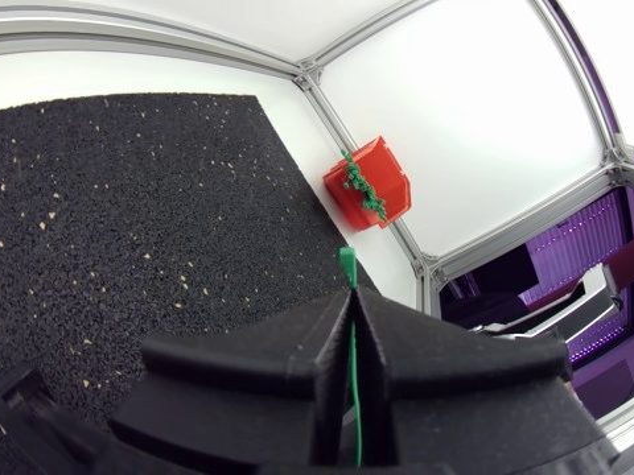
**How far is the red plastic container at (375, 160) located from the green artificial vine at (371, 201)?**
Roughly 28.7 cm.

